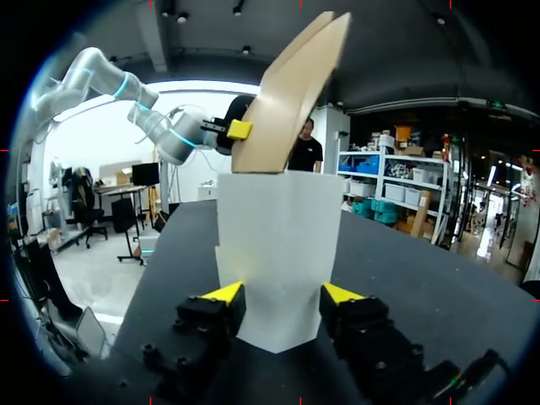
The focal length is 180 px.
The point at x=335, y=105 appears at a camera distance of 10.6 feet.
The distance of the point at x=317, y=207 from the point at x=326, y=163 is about 12.3 feet.
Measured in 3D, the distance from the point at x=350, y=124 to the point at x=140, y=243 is 14.7 feet.
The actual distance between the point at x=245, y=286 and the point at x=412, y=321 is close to 0.6 feet.
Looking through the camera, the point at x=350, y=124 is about 11.7 feet away.
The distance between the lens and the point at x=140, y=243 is 4.1 feet.
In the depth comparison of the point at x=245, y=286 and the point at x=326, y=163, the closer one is the point at x=245, y=286.
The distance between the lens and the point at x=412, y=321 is 0.5 feet.
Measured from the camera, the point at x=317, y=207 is 0.3 feet away.
